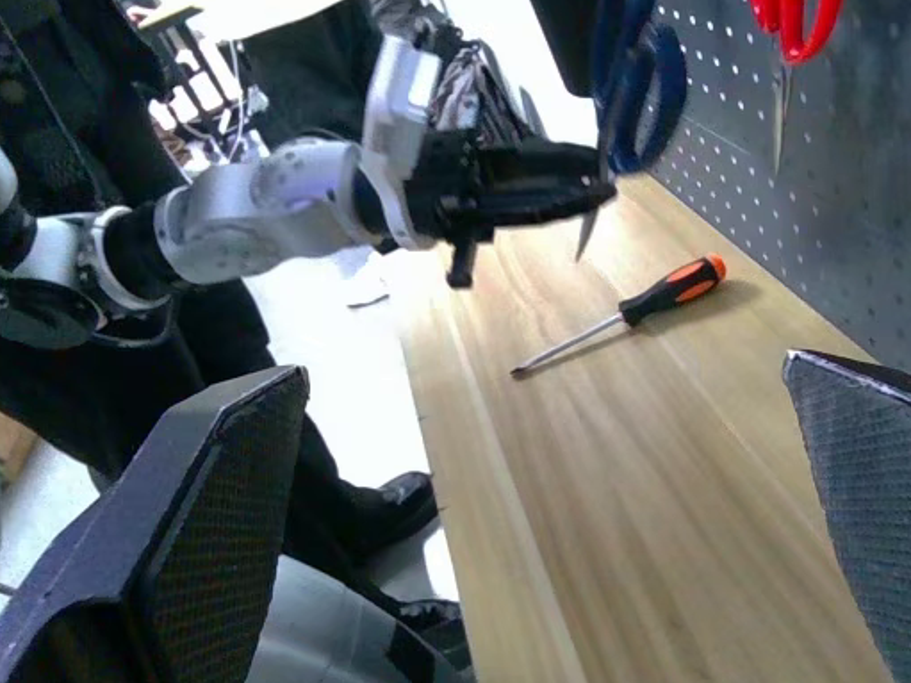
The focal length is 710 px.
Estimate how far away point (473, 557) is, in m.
0.417
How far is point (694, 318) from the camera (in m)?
0.516
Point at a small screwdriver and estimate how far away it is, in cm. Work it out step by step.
Location: (701, 275)
Opposite edges: (514, 375), (723, 264)
Size in pixels = sqrt((723 - 514)**2 + (375 - 264)**2) = 237 px
Physical size ~ 17.8 cm
Depth = focal length * physical size / size in pixels = 710 * 17.8 / 237 = 53.3 cm
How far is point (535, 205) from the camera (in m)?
0.381
